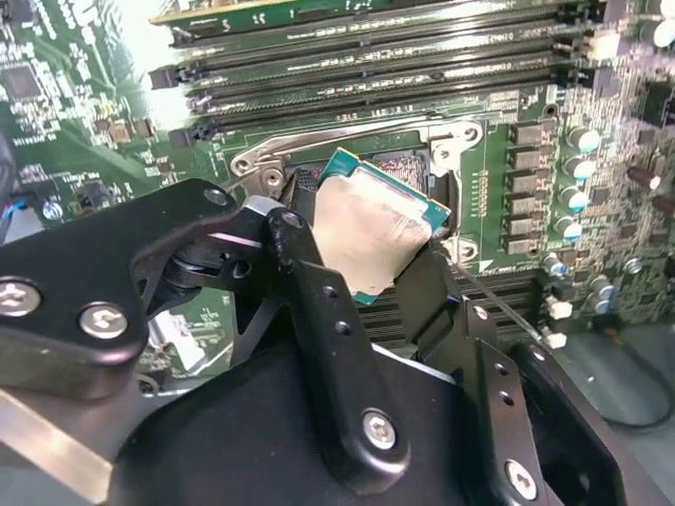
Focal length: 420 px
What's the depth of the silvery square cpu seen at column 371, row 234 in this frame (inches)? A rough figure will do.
6 inches

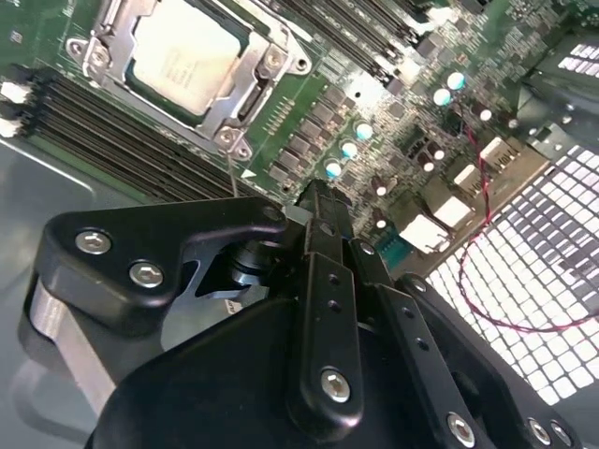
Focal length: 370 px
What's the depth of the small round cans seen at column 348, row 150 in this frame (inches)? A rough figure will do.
8 inches

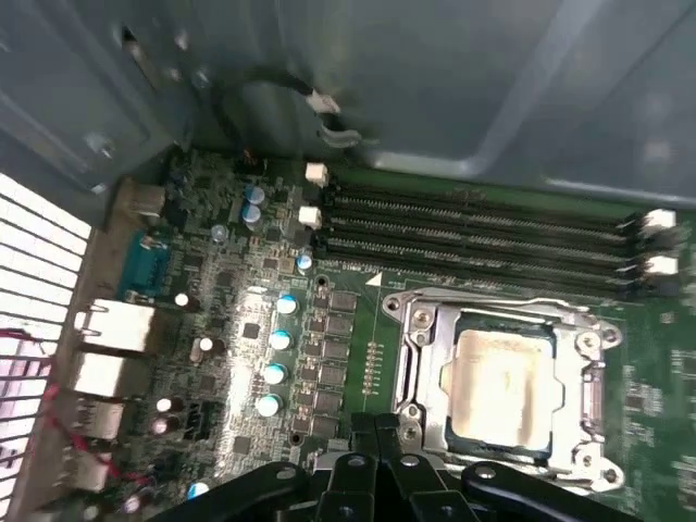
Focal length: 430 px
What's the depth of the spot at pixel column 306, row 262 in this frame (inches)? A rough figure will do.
7 inches

